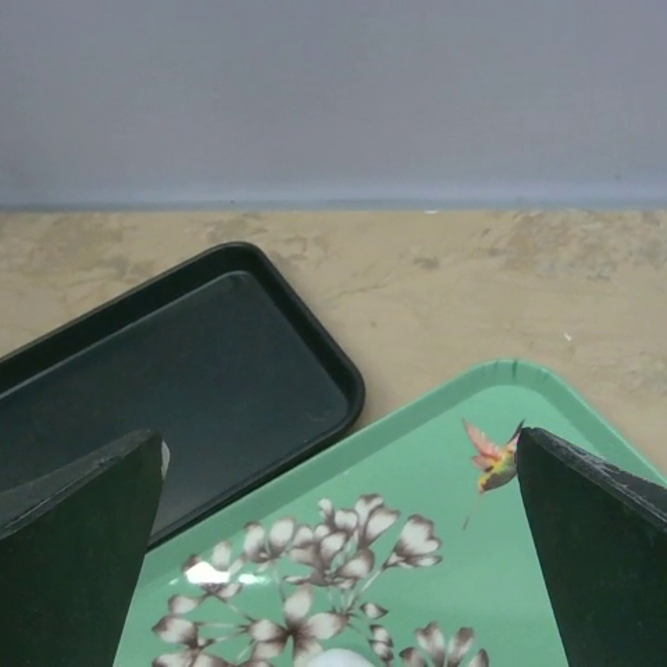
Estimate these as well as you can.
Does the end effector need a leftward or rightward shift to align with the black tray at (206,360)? Left.
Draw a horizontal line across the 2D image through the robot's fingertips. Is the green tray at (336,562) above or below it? Below.
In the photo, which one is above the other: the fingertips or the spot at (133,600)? The fingertips.
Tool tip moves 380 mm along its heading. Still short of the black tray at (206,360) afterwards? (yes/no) No.
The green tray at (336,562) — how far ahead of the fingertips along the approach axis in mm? 68 mm.
